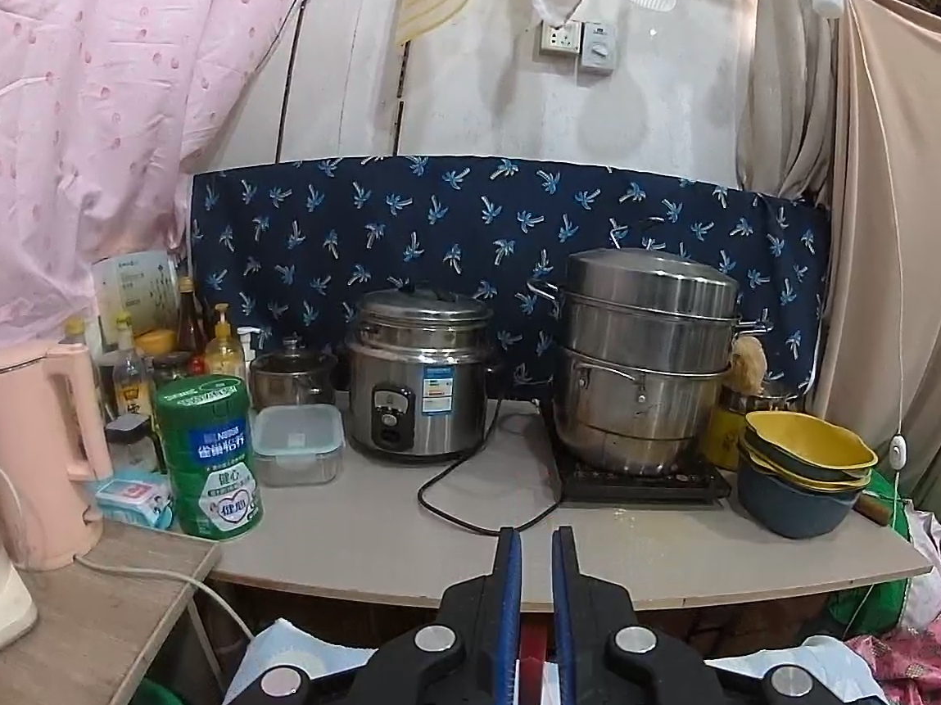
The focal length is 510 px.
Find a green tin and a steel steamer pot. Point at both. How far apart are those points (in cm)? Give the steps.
Green tin: at (199, 412), depth ≈ 48.1 cm
Steel steamer pot: at (649, 323), depth ≈ 66.8 cm
Offset across the image ≈ 55.0 cm
Depth offset = 66.8 - 48.1 = 18.7 cm
Straight-line distance = sqrt(offset across the image^2 + depth offset^2) = sqrt(55.0^2 + 18.7^2) = 58.1 cm
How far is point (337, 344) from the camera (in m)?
1.03
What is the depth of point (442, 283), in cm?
98.9
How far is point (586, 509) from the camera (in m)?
0.74
